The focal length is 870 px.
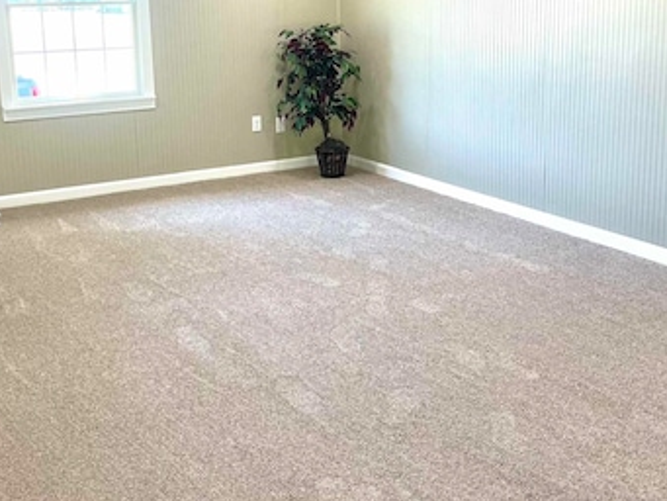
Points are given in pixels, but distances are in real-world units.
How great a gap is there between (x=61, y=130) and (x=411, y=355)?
138 inches

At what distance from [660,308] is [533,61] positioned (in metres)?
1.81

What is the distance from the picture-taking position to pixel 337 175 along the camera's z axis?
651 cm

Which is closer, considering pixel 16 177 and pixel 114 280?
pixel 114 280

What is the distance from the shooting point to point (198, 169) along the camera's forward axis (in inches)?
255

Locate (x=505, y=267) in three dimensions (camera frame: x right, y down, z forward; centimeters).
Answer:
(89, 8, 448)

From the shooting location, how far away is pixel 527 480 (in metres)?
2.63

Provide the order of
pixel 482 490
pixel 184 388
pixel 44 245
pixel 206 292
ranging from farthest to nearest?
pixel 44 245 → pixel 206 292 → pixel 184 388 → pixel 482 490

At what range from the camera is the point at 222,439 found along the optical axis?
2.89 m

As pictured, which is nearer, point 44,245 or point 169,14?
point 44,245

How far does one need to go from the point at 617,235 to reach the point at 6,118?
154 inches

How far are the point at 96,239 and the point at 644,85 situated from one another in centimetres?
316

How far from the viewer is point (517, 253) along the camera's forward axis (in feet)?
15.4

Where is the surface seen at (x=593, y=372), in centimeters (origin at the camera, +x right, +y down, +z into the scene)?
(98, 45, 330)

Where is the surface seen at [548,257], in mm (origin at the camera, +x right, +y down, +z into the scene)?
(1147, 33, 4629)

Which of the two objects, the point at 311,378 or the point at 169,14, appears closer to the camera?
the point at 311,378

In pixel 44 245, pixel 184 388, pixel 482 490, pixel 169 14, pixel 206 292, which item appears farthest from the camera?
pixel 169 14

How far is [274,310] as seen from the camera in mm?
3960

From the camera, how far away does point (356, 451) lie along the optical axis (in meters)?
2.80

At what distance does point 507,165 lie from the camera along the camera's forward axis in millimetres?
5407

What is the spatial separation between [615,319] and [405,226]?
1.72 meters

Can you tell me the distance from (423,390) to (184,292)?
1479 mm

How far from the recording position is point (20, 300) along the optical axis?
13.6 ft
